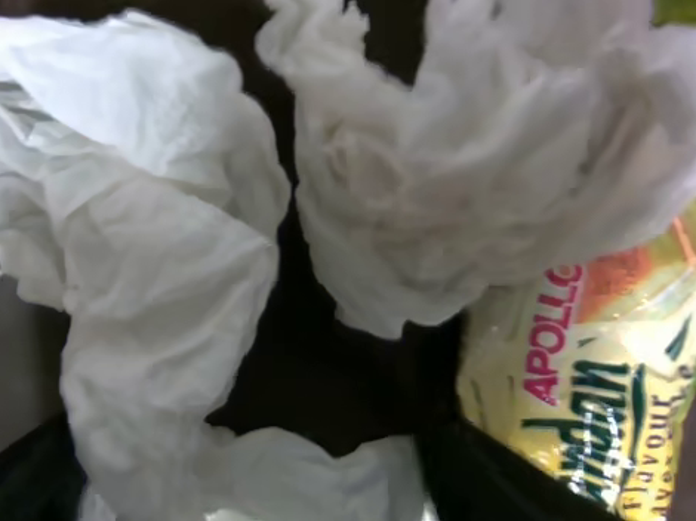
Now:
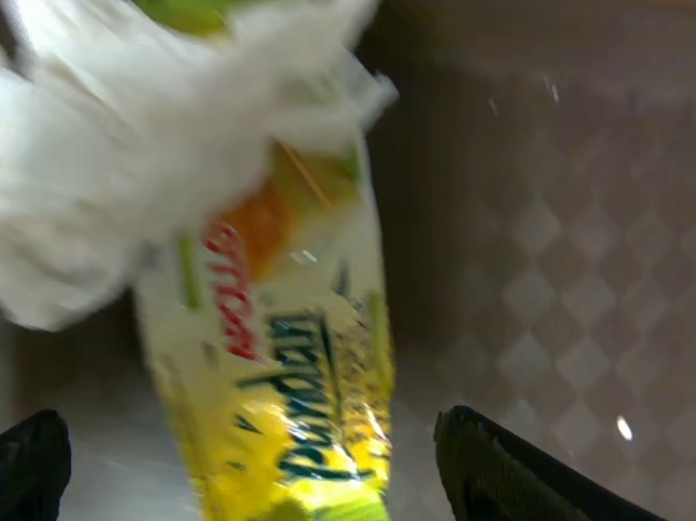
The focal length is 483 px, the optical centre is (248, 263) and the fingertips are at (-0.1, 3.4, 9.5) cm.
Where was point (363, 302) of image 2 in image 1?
[691, 367]
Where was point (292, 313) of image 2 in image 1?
[608, 363]
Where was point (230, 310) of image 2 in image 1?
[542, 347]
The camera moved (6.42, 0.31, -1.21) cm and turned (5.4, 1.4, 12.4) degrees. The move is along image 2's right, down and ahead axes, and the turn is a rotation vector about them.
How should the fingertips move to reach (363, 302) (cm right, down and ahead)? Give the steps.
Same point in image 1: (691, 367)
Lens distortion: small
Corrected for the turn = (691, 367) rotated by (-5.4, -1.4, -12.4) degrees = (693, 316)
Disparity in x = 693 - 363 = 330 px
Pixels from centre = 693 - 248 = 445 px
Depth = (focal length · move right - pixels from centre · move ahead) / disparity = (483 · 6.42 - 445 · (-1.21)) / 330 = (3100.86 - (-538.45)) / 330 = 3639.31 / 330 = 11.0 cm
Right of the camera = (x - centre x) · depth / focal length = (363 - 248) · 11.0 / 483 = 2.6 cm
Down from the camera = (y - centre y) · depth / focal length = (302 - 263) · 11.0 / 483 = 0.9 cm
From the fingertips = (right, down, depth) - fingertips = (2.6, 0.9, 11.0) - (-0.1, 3.4, 9.5) = (2.7, -2.5, 1.5) cm
Would closing now pinch that exact spot? no
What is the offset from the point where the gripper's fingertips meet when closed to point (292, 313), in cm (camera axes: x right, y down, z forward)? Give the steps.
Same point in image 1: (608, 363)
Lens distortion: small
Corrected for the turn = (608, 363) rotated by (-5.4, -1.4, -12.4) degrees = (613, 330)
Disparity in x = 613 - 292 = 321 px
Pixels from centre = 613 - 248 = 365 px
Depth = (focal length · move right - pixels from centre · move ahead) / disparity = (483 · 6.42 - 365 · (-1.21)) / 321 = (3100.86 - (-441.65)) / 321 = 3542.51 / 321 = 11.0 cm
Right of the camera = (x - centre x) · depth / focal length = (292 - 248) · 11.0 / 483 = 1.0 cm
Down from the camera = (y - centre y) · depth / focal length = (313 - 263) · 11.0 / 483 = 1.1 cm
From the fingertips = (right, down, depth) - fingertips = (1.0, 1.1, 11.0) - (-0.1, 3.4, 9.5) = (1.1, -2.3, 1.5) cm
Would closing now pinch that exact spot? no
